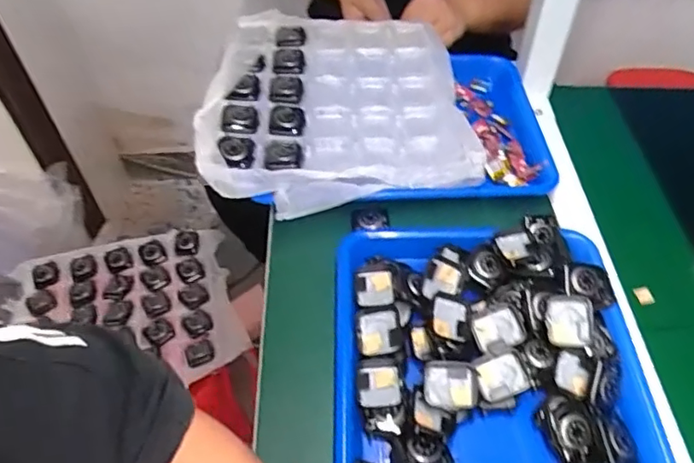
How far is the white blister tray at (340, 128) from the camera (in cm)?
64.4
